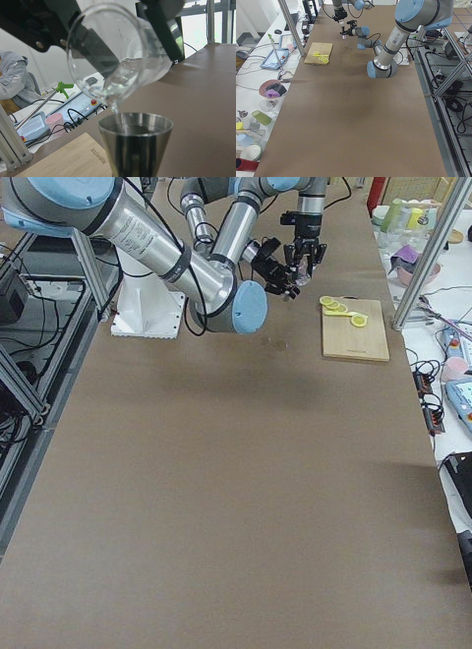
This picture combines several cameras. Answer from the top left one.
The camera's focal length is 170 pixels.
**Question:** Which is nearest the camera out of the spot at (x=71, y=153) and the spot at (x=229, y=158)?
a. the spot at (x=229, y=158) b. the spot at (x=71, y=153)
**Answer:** a

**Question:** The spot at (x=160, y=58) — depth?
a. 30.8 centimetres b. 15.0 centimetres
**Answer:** b

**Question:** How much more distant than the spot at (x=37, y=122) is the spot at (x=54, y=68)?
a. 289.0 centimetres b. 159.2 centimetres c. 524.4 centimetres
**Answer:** b

